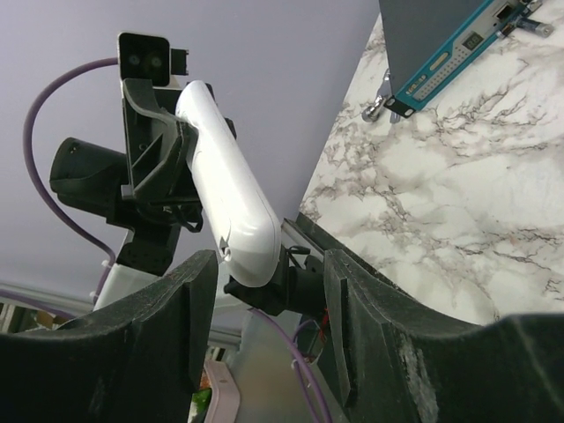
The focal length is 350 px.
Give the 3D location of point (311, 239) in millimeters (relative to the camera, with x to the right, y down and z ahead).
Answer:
(50, 47, 634)

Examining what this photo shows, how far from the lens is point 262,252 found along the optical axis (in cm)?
14.8

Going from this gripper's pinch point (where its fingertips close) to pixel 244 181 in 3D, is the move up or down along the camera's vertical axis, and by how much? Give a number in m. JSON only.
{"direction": "up", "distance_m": 0.035}

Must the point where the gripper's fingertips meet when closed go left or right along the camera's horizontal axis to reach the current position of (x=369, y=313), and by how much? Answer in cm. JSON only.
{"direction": "right", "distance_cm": 2.6}

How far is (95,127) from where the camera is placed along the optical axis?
64.1cm

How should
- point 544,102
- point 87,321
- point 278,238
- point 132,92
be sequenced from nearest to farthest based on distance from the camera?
point 87,321 < point 278,238 < point 132,92 < point 544,102

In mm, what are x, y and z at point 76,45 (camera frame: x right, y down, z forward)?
(-367, -296, 603)

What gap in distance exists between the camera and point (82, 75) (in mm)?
616

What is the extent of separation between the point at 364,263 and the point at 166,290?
389 millimetres

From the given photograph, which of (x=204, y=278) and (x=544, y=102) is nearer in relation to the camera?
(x=204, y=278)

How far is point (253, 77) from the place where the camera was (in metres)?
0.687

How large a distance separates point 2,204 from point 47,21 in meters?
0.337

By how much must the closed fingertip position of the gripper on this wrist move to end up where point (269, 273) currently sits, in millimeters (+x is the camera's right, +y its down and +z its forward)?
(-1, 8, 9)

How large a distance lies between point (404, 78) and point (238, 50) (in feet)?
1.210

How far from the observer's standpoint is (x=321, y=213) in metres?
0.624

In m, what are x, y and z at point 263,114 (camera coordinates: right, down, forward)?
(-0.044, -0.203, 0.708)

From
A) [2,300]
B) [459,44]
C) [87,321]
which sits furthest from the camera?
[2,300]

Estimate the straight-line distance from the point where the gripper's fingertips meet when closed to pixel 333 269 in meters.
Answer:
0.036

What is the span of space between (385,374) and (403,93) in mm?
433

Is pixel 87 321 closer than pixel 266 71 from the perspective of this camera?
Yes

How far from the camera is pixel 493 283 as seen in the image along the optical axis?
283 mm

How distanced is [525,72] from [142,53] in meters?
0.350

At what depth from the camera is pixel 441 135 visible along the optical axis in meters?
0.400

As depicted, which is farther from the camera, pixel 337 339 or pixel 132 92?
pixel 132 92

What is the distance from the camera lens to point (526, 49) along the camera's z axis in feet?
1.080

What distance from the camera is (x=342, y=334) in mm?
107

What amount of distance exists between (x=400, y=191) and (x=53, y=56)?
626 mm
